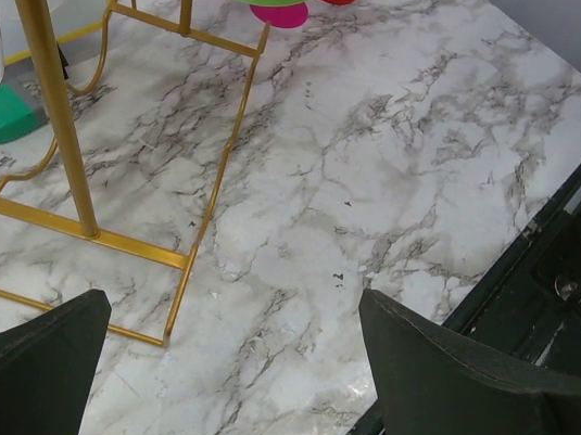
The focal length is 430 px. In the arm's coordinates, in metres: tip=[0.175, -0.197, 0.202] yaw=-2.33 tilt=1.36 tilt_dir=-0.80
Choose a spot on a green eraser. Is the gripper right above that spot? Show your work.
Green eraser: at (9, 115)
Going straight down, the gripper lands at: (197, 388)
Gap right in the image ≈ -0.176 m
Gap up in the image ≈ 0.216 m
Image right, in the arm's axes = (cos(yaw), sin(yaw)) = (cos(-2.33), sin(-2.33)) = (-0.688, -0.725)
Image up, in the arm's axes = (-sin(yaw), cos(yaw)) = (0.725, -0.688)
Move = gap right · image right + gap up · image up = -0.176 · (-0.688, -0.725) + 0.216 · (0.725, -0.688) = (0.278, -0.021) m
Target = tip + move = (0.175, -0.197) + (0.278, -0.021) = (0.453, -0.218) m
Distance to move = √(0.278² + (-0.021)²) = 0.279 m
Lined up (within 0.02 m)? 0.279 ≥ 0.02, so no
